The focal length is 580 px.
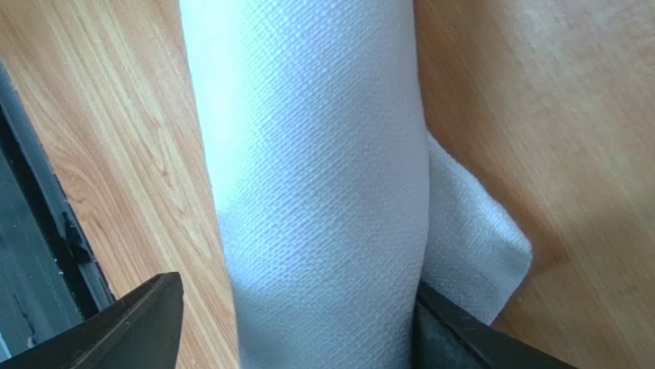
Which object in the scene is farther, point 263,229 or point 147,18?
point 147,18

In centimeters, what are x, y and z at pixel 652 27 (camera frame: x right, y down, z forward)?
(5.7, -2.7, 10.6)

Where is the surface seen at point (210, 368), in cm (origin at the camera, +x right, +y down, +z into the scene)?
(-4.6, 7.3, 22.3)

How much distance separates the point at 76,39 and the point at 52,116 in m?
0.046

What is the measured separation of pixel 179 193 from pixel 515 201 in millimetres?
123

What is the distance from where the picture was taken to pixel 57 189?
29.2 centimetres

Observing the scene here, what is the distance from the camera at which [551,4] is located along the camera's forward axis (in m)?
0.115

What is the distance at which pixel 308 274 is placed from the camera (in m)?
0.119

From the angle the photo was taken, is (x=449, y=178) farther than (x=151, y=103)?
No

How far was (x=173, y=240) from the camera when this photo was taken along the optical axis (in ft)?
0.716

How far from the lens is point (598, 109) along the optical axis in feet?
0.375

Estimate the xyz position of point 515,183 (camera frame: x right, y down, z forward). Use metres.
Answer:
(0.041, 0.000, 0.128)

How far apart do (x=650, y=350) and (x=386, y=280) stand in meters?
0.055

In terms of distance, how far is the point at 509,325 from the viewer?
13.7cm

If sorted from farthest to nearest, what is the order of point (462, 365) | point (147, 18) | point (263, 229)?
point (147, 18), point (263, 229), point (462, 365)

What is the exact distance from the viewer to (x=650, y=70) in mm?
108

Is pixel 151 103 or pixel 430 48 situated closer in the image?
pixel 430 48

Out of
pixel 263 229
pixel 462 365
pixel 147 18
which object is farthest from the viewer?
pixel 147 18

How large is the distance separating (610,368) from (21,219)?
288mm

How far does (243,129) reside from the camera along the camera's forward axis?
120 mm

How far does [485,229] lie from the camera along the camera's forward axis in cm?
13.1

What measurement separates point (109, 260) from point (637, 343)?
0.210 meters

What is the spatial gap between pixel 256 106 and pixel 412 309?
0.182 feet
